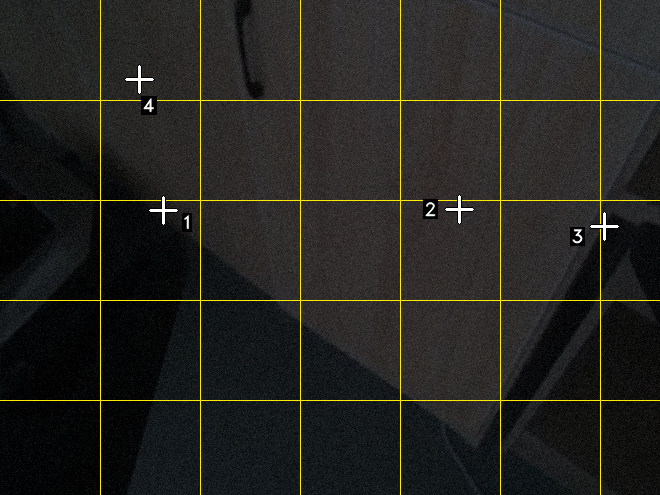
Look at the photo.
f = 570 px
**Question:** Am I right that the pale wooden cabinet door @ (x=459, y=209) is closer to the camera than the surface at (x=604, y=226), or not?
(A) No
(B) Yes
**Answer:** (A)

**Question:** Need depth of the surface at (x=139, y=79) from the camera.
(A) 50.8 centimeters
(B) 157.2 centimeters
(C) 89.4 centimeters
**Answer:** (C)

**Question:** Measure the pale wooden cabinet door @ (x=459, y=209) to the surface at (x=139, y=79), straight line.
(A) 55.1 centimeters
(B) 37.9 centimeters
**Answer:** (A)

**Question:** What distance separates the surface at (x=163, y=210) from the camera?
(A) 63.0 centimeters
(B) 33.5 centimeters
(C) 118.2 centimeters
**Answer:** (C)

